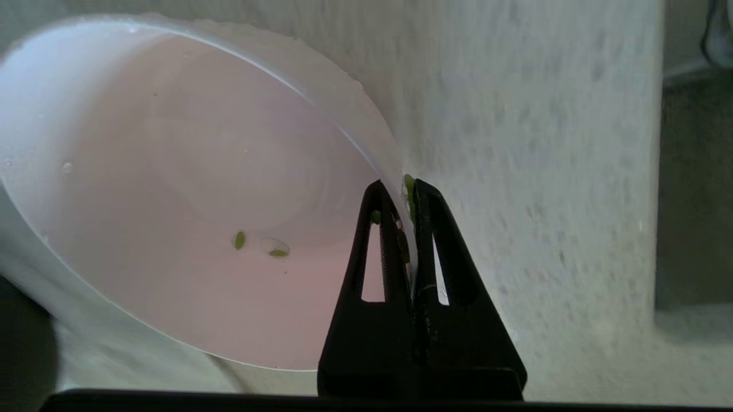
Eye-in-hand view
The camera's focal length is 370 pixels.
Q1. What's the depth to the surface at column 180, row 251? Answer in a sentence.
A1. That's 0.158 metres.

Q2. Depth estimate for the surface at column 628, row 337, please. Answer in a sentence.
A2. I'd estimate 0.182 metres.

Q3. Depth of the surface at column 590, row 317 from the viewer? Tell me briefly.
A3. Around 0.181 metres.

